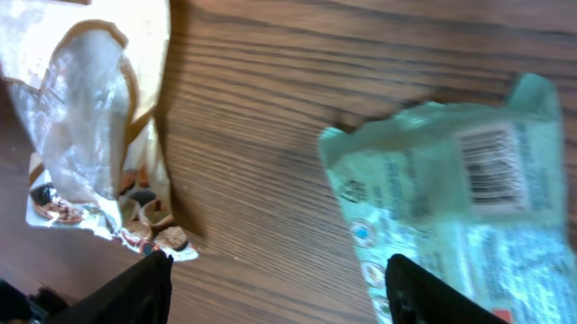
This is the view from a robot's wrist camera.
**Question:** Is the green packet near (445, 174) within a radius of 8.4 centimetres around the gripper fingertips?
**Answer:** yes

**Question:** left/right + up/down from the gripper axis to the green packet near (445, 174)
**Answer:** It's 5.5 centimetres right and 2.5 centimetres up in the gripper's frame.

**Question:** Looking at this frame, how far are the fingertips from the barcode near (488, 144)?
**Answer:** It measures 7.6 centimetres.

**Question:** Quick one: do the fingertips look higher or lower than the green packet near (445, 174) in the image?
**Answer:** In the image, the fingertips appear lower than the green packet near (445, 174).

